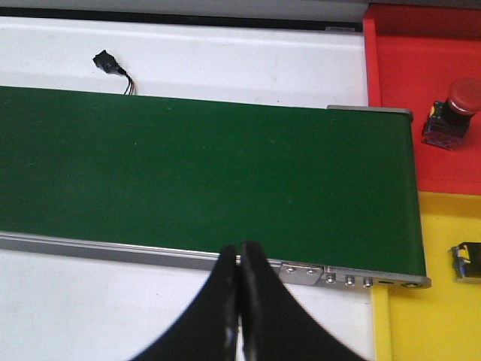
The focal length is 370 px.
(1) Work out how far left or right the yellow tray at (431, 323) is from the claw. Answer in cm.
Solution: 16.5 centimetres right.
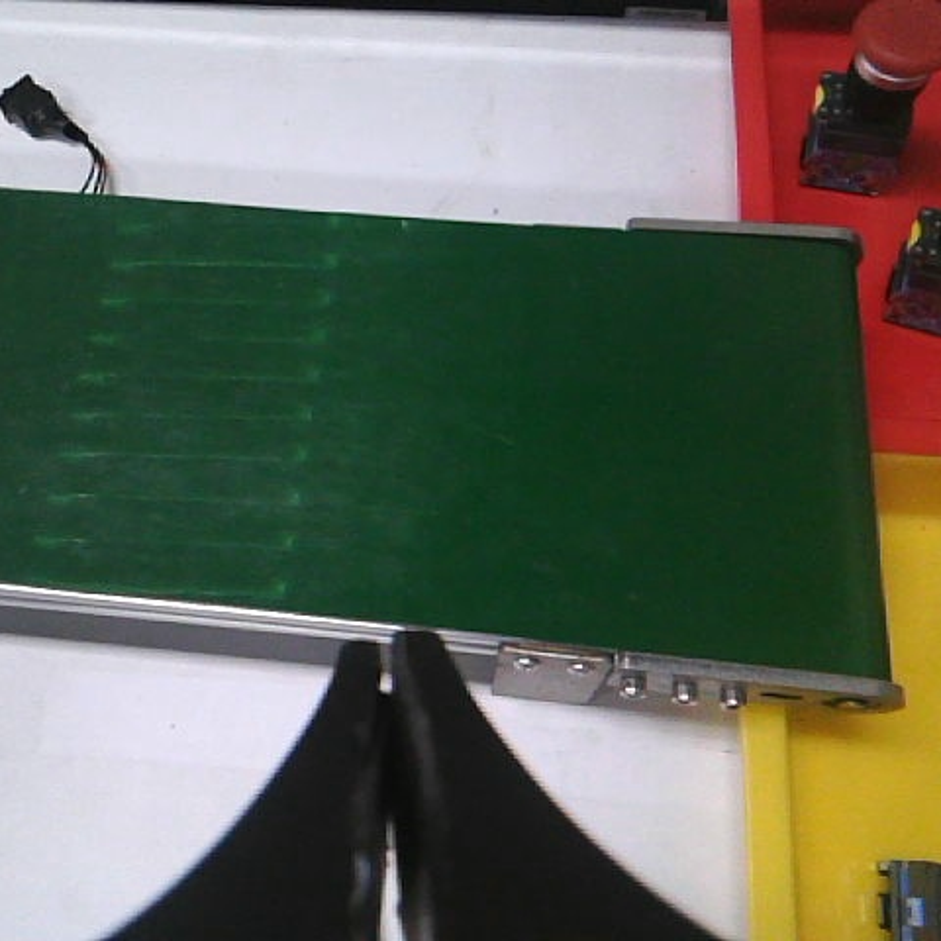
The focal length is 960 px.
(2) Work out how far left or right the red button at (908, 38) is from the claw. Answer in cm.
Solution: 18.7 centimetres right.
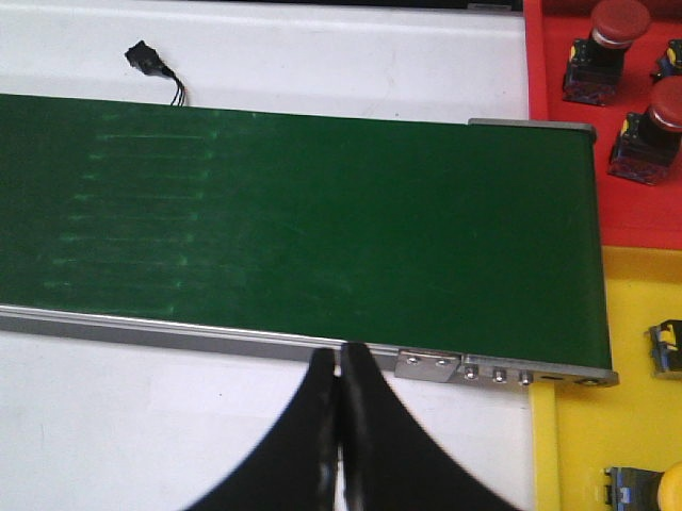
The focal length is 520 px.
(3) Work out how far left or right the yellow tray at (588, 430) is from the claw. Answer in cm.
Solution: 14.8 centimetres right.
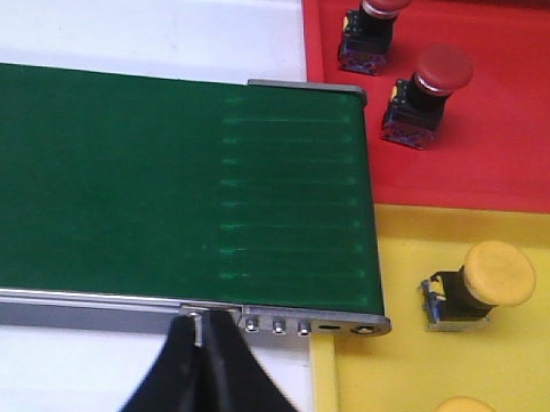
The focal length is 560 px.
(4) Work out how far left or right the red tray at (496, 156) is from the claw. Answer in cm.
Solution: 22.3 centimetres right.
